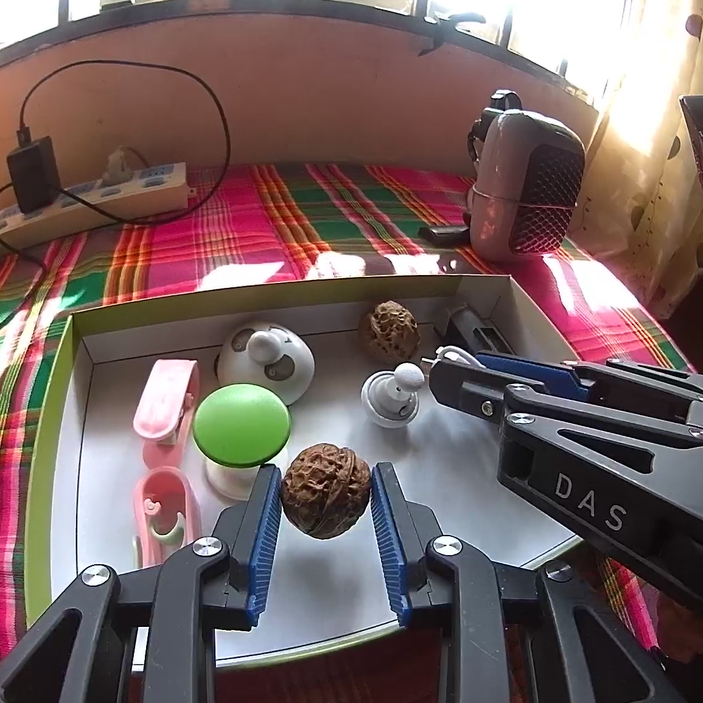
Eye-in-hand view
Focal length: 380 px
- measured depth of the large walnut near (325,488) (cm): 10.6
- dist the large walnut near (325,488) to the power strip near (160,188) (cm): 29.1
- the large walnut near (325,488) width estimate (cm): 2.7
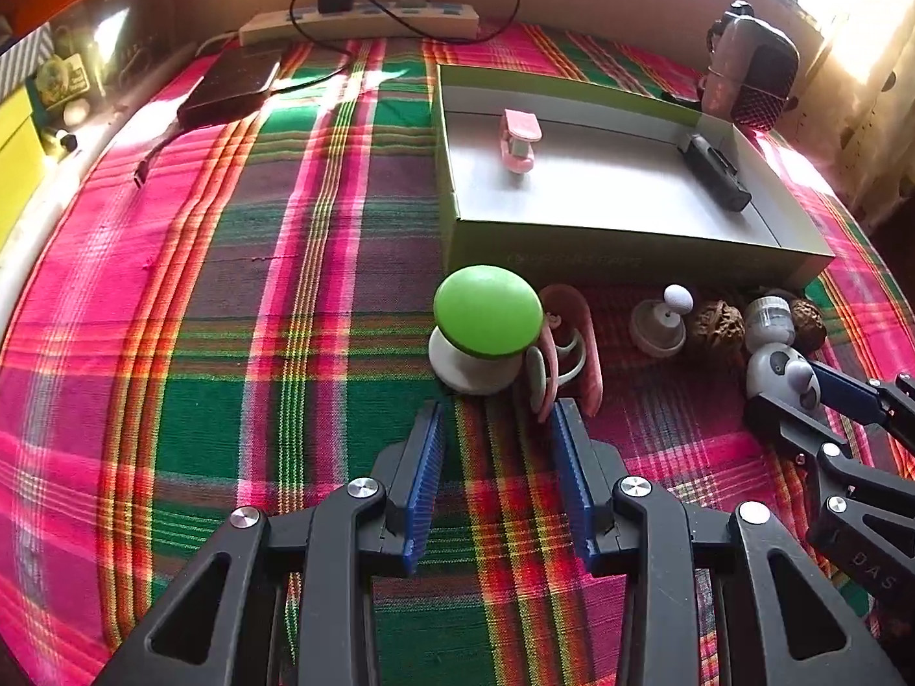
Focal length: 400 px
- measured depth of the pink clip near (519,127) (cm): 19.4
- dist the pink clip near (519,127) to the green round lid near (487,308) (cm): 12.3
- the green round lid width estimate (cm): 3.3
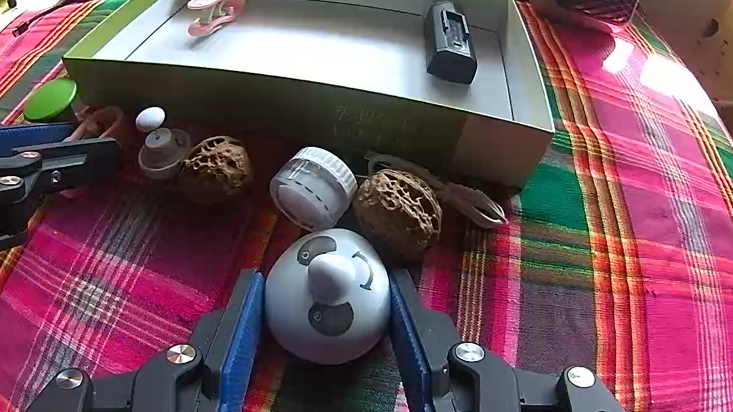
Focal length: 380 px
- measured depth of the cardboard box near (321,63) (cm): 20.9
- dist the cardboard box near (321,63) to the white ball near (327,284) (cm): 14.2
- the white ball near (327,284) width estimate (cm): 3.8
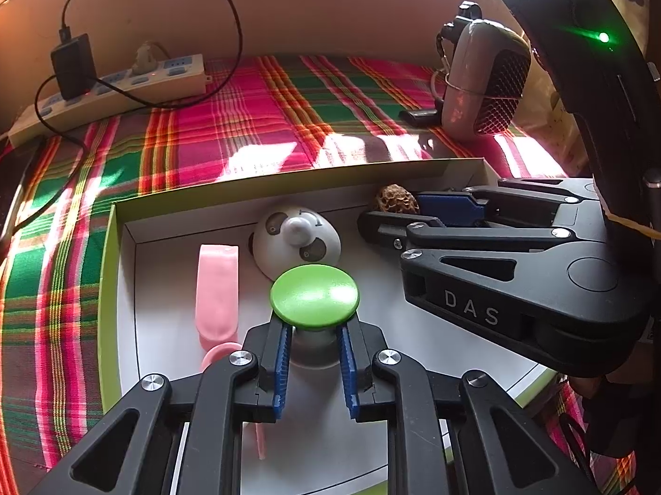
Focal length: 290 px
- measured depth of the green cap (cm): 10.3
- dist the green cap near (310,297) to the white rounded gadget near (292,236) (cm): 3.8
- the green cap width estimate (cm): 3.3
